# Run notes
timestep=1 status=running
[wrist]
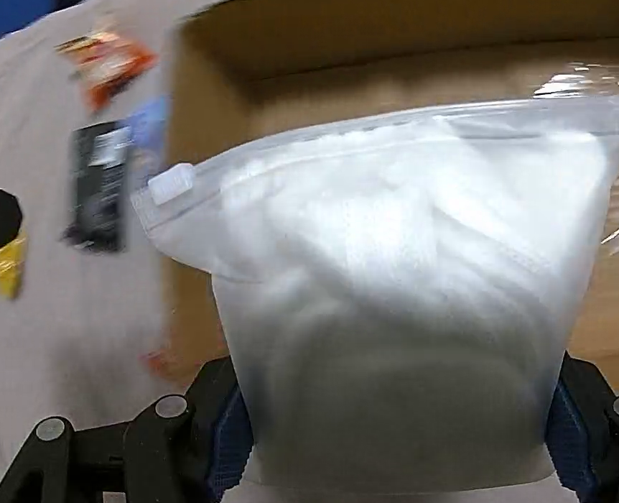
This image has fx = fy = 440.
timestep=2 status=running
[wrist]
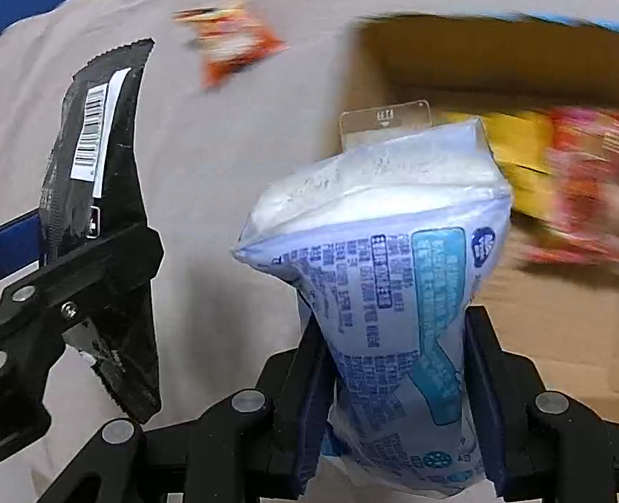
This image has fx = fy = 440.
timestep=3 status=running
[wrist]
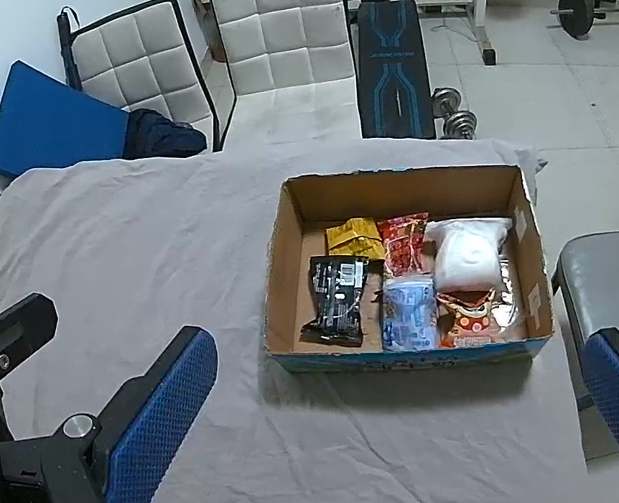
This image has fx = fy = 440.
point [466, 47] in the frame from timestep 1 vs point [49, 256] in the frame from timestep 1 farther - Point [49, 256] in the frame from timestep 1
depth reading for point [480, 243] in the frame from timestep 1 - 78 mm
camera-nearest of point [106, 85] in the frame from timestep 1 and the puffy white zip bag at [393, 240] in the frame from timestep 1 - The puffy white zip bag at [393, 240] in the frame from timestep 1
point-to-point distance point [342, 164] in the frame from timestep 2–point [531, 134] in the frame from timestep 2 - 232 mm
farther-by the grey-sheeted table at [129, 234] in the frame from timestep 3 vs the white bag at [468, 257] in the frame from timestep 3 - 210 mm
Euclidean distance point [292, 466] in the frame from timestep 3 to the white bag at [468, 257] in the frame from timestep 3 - 352 mm
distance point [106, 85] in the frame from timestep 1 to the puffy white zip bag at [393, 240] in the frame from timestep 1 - 403 mm
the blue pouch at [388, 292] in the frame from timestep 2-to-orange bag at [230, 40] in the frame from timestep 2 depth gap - 293 mm
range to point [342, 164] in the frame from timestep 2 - 101 mm
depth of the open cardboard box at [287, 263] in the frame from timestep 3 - 600 mm
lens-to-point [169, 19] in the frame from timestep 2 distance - 444 mm
